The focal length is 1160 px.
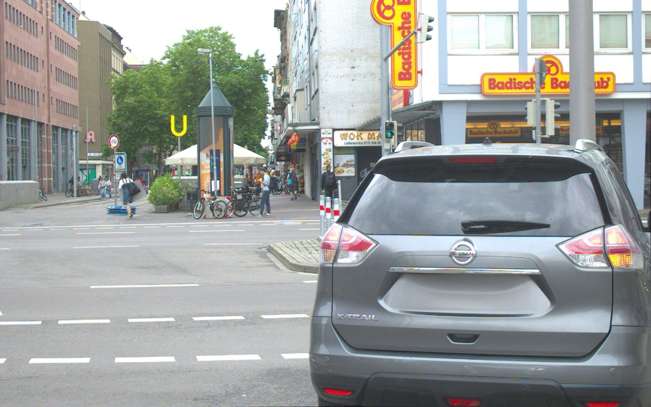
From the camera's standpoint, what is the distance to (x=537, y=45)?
38681 millimetres

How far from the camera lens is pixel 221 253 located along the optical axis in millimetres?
24202

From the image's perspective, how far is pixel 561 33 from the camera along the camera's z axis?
38850mm

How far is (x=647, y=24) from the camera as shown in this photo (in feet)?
127

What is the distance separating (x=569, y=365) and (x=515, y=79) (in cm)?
3386

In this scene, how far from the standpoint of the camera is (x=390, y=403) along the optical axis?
5575mm

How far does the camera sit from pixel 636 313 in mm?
5279

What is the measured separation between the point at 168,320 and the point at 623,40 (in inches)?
1169

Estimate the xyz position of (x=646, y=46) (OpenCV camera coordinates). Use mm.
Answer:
(10776, -5050, 38708)

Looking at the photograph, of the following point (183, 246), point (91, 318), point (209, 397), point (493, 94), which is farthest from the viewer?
point (493, 94)

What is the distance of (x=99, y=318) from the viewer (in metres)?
12.5

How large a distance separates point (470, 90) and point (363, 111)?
14.6 metres

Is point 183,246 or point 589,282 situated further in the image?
point 183,246

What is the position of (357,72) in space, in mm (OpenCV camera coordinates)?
(1547, -5731, 52750)

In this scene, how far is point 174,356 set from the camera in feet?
32.1

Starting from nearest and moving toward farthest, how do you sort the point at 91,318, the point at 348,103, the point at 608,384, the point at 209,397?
the point at 608,384 < the point at 209,397 < the point at 91,318 < the point at 348,103

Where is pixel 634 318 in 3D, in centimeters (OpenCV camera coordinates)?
(142, 54, 530)

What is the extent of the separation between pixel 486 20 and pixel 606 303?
34285mm

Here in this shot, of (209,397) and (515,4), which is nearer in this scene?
(209,397)

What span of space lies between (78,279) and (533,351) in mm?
13235

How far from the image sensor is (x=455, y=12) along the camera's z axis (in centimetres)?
3846

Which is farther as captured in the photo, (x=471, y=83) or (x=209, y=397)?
(x=471, y=83)

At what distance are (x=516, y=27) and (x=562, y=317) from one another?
1359 inches
